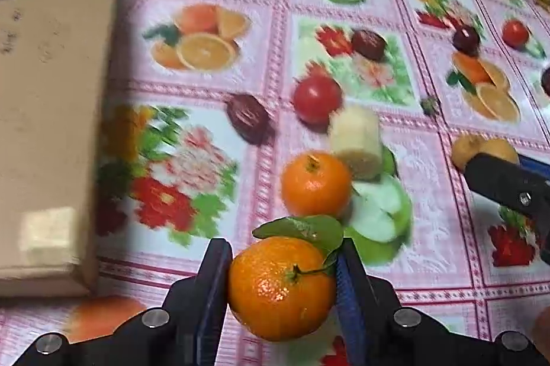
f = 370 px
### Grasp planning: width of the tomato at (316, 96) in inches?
1.0 inches, roughly.

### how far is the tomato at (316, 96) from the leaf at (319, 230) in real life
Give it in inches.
Just about 4.3 inches.

